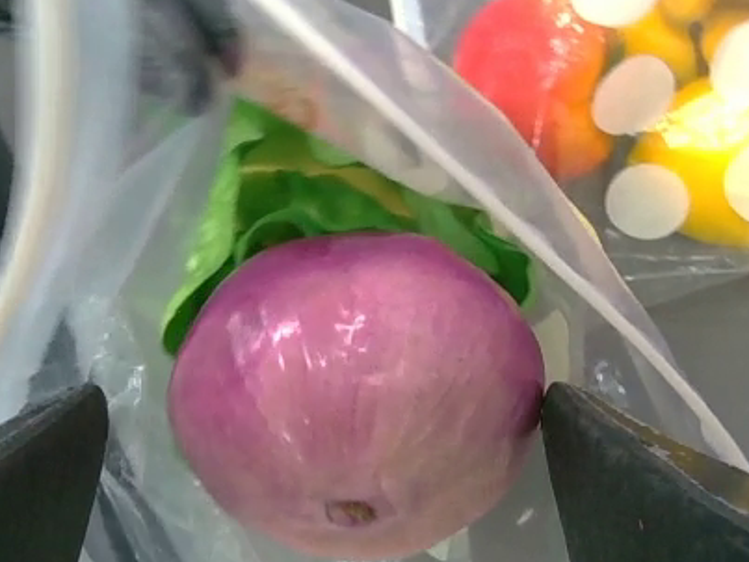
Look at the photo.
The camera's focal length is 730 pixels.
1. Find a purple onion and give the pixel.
352,380
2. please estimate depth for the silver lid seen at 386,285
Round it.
I can't spot any silver lid.
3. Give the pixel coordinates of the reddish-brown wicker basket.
The camera can't see the reddish-brown wicker basket from here.
